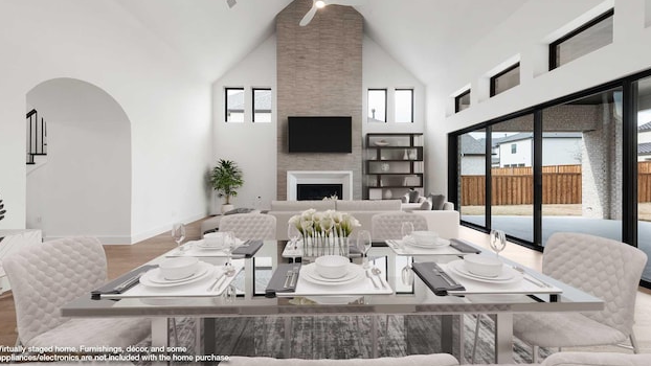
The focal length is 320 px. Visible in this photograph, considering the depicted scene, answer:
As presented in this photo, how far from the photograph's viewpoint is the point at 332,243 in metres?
1.60

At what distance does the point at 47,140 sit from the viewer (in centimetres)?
450

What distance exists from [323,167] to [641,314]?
244 inches

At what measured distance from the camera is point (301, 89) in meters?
7.92

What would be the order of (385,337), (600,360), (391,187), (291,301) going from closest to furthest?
(600,360) → (291,301) → (385,337) → (391,187)

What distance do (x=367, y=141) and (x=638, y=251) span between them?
23.3 feet

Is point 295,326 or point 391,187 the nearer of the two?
point 295,326

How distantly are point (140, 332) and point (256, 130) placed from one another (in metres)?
7.38

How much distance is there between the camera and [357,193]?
802 cm

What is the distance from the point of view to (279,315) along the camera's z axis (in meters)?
1.01

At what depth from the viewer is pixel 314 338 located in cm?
199

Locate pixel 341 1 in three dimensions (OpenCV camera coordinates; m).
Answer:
(0.19, -2.17, 3.81)

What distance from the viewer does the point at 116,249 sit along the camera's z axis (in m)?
4.34

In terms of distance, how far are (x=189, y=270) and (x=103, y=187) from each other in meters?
4.34

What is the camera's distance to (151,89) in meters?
5.14

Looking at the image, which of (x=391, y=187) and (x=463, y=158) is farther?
(x=391, y=187)

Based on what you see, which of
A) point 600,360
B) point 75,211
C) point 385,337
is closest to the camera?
point 600,360

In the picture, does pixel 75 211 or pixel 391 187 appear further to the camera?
pixel 391 187

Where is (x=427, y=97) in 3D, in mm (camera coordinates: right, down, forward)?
(2652, -2218, 8315)

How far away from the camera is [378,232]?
2.34m

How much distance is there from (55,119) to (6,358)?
13.8 ft

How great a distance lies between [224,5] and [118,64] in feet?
7.27

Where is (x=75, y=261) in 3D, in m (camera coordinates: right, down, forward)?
(-1.17, 0.37, 1.48)
